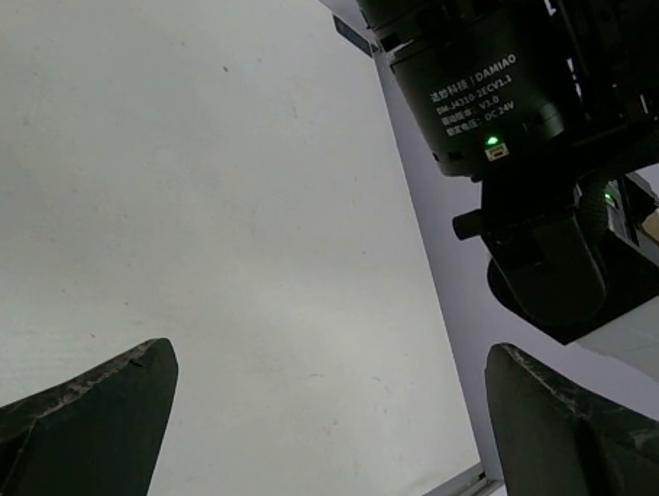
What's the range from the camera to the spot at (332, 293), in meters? 0.625 meters.
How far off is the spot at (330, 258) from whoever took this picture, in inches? 25.5 inches.
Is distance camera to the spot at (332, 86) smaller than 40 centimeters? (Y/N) N.
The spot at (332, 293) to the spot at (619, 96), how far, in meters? 0.462 meters.
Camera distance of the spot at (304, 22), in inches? 31.3 inches.
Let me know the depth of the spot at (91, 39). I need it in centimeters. 46.6 centimeters.
